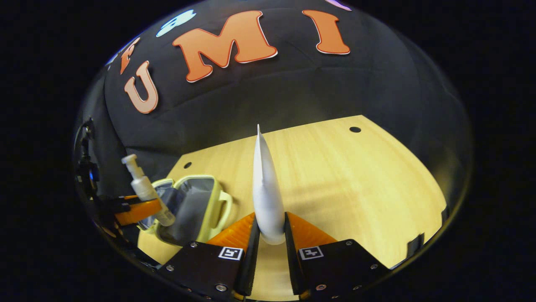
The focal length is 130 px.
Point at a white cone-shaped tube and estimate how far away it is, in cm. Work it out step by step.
Location: (266, 194)
Opposite edges: (253, 187), (277, 182)
Span in pixels = √((277 − 253)² + (187 − 182)²) = 25 px
Real span ≈ 2.0 cm
Depth = focal length × real span ÷ span in pixels = 130 × 2.0 ÷ 25 = 10.4 cm
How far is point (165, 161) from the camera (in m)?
0.624
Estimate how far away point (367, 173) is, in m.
0.316
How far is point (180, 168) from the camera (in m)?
0.623
